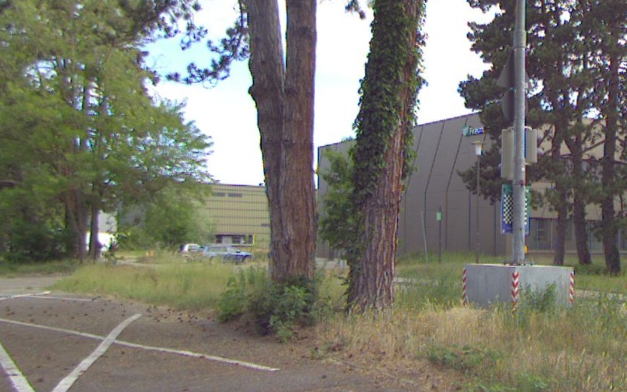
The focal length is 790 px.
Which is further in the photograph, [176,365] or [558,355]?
[176,365]

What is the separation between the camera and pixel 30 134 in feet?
123

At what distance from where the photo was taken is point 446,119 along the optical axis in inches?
2211

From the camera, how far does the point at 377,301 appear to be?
1153 centimetres

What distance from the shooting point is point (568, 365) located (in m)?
7.20

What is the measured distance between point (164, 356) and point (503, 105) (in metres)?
7.78

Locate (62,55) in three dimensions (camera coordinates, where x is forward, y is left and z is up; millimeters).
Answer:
(41043, 11906, 6462)

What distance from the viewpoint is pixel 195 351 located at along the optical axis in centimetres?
950

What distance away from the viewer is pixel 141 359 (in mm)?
9145

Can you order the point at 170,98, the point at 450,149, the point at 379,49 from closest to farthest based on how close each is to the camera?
1. the point at 379,49
2. the point at 170,98
3. the point at 450,149

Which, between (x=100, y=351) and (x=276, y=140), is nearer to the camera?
(x=100, y=351)

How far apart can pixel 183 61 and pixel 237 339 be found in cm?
919

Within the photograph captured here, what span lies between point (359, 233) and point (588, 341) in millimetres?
4101

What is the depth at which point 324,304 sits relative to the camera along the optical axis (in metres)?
10.7

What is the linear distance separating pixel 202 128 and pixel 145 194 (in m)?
4.46

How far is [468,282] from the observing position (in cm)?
1390

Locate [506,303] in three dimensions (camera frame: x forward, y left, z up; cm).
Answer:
(1080, -270, -143)

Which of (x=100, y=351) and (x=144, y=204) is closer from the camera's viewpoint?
(x=100, y=351)

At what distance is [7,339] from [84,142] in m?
34.9

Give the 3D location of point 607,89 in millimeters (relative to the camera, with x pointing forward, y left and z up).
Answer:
(36580, -14051, 4925)

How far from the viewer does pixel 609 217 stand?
105 ft

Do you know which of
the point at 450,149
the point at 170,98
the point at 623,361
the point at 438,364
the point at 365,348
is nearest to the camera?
the point at 623,361

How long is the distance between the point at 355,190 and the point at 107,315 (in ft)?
14.4
